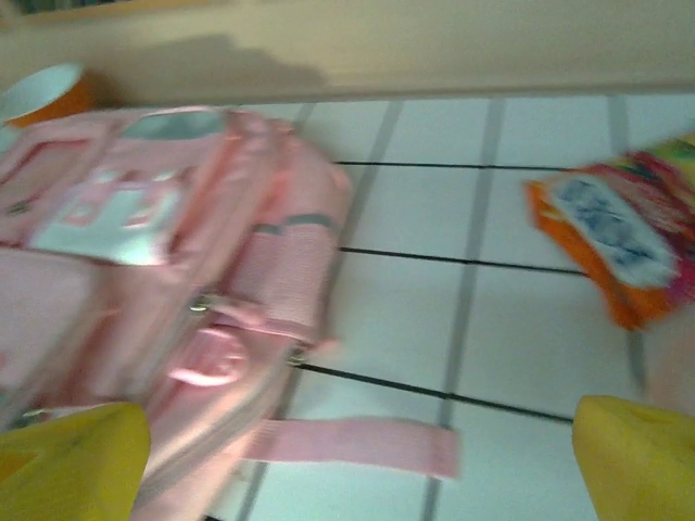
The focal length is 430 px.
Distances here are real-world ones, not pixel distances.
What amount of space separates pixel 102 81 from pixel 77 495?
66.0 cm

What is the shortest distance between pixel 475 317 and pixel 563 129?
0.201 m

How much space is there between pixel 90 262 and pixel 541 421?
0.292 meters

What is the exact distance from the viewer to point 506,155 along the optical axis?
1.192 feet

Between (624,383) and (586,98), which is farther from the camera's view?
(586,98)

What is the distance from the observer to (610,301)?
250 mm

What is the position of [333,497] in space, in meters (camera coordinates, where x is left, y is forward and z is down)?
(0.007, 0.236, 0.129)

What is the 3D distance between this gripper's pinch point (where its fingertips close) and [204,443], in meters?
0.168

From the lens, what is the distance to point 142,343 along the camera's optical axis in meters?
0.242

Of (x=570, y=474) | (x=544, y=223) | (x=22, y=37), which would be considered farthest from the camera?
(x=22, y=37)

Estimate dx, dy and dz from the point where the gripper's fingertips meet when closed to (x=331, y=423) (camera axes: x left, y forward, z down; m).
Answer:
(0.011, 0.168, 0.062)

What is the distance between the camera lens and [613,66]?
39.1 cm

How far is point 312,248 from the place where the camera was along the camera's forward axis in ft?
0.969

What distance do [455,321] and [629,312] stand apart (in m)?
0.099

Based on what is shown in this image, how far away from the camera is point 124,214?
29.8 cm

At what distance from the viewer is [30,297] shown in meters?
0.262

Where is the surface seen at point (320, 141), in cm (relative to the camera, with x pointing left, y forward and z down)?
(2.6, 43.2, -12.4)

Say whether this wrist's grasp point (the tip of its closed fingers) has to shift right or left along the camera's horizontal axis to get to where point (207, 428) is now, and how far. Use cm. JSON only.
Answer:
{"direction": "left", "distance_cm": 7.7}

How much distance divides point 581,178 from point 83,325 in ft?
1.072

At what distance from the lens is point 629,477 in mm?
75

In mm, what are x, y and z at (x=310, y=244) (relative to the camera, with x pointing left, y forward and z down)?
(26, 296, -14)

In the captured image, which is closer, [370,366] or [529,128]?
[370,366]

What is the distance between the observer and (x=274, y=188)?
0.338 meters

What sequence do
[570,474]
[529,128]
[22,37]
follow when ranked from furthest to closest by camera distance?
[22,37] > [529,128] > [570,474]

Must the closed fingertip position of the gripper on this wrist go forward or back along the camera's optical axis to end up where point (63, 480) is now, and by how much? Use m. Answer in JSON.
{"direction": "back", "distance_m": 0.024}

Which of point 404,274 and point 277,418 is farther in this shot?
point 404,274

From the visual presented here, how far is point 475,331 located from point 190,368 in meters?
0.175
